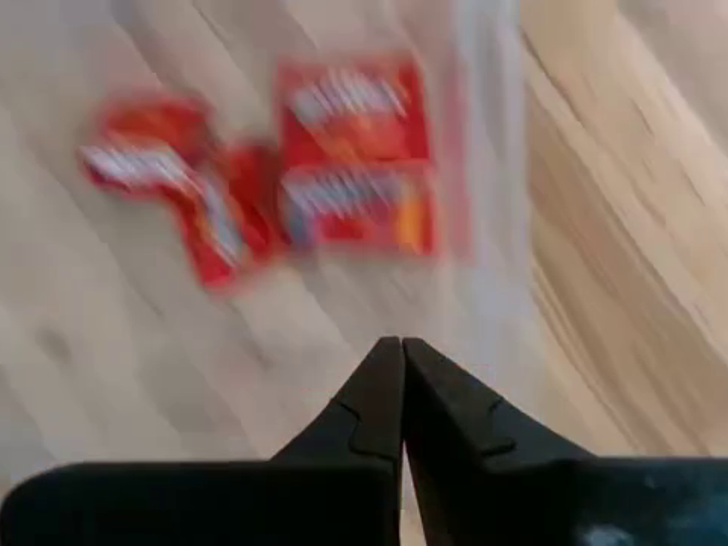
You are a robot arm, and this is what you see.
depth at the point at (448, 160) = 273mm
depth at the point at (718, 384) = 261mm
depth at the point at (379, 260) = 285mm
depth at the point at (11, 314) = 324mm
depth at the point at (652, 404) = 268mm
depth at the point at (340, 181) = 283mm
